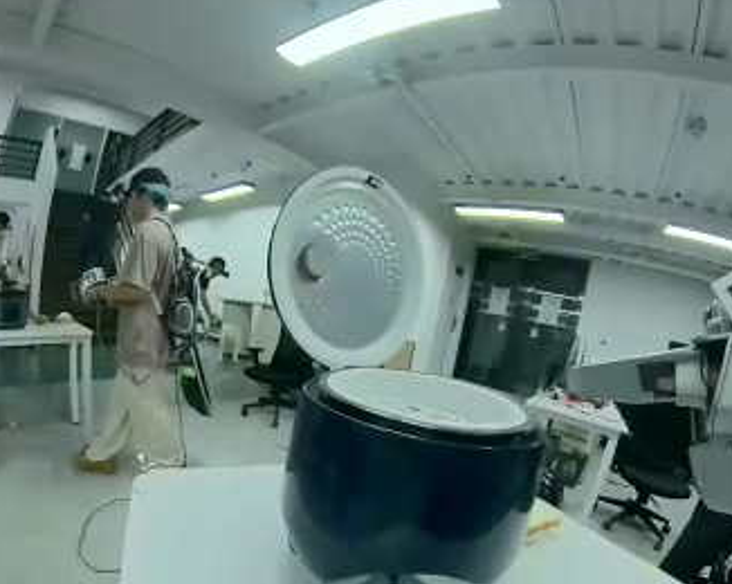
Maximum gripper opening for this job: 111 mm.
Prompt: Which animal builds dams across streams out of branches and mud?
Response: The beaver

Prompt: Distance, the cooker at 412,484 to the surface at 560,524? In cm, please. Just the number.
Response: 41.7

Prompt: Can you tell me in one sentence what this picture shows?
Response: An open, dark blue rice cooker sits on a white table in a workshop-like room, with someone wearing a backpack-like rig standing off to the left.

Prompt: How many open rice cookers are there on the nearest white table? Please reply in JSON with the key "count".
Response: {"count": 1}

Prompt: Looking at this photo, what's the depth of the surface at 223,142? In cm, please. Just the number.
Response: 410.3

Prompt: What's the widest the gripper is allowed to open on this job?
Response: 111 mm

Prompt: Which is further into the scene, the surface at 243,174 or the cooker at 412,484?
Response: surface at 243,174

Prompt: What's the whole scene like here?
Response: It's a bright indoor workspace with white walls, a ribbed white ceiling and long strip lights. A dark blue cooker with its lid raised stands on a white table in front, and white desks and black office chairs are spread around behind it. On the left, a person in light clothes and headgear stands near another table, and there's a dark doorway towards the back right.

